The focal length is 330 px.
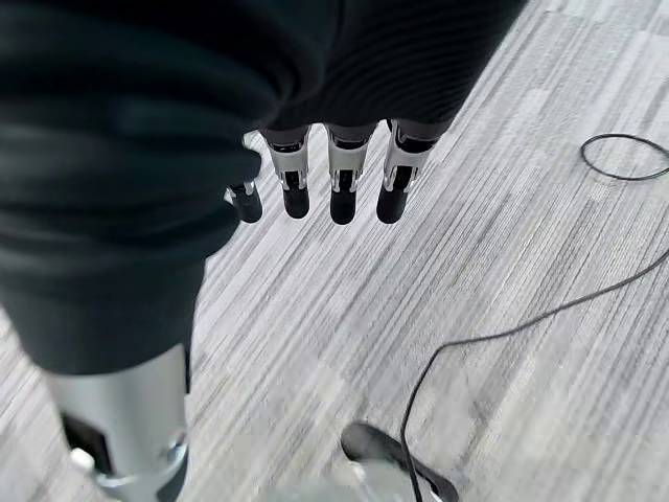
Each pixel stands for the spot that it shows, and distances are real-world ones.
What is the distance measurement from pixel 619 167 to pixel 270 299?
0.721m

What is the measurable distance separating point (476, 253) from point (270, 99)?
0.625m

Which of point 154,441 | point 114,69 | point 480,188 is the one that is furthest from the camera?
point 480,188

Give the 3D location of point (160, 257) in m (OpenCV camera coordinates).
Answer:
(-0.029, -0.002, 0.060)

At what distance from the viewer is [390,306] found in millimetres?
625

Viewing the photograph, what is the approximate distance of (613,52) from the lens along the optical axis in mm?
679

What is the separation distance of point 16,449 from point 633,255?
1265 mm

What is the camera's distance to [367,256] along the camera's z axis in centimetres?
67.0

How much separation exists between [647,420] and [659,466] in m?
0.061

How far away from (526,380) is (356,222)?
41.2 cm

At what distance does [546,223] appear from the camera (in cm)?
60.3

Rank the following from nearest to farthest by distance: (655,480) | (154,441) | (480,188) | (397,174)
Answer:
(154,441), (397,174), (655,480), (480,188)

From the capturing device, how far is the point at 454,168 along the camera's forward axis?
68.5 centimetres

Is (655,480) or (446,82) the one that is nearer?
(446,82)

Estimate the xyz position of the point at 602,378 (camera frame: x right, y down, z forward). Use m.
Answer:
(0.434, 0.168, 0.500)

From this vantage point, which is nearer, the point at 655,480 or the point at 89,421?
the point at 89,421

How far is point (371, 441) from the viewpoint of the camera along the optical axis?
0.539m

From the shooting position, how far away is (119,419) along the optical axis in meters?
0.066

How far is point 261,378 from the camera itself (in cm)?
65.0

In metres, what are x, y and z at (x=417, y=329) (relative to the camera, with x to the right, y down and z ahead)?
(0.181, 0.113, 0.599)

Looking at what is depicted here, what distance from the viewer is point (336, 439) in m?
0.571

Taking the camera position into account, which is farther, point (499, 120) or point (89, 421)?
point (499, 120)

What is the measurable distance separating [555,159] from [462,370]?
0.449m
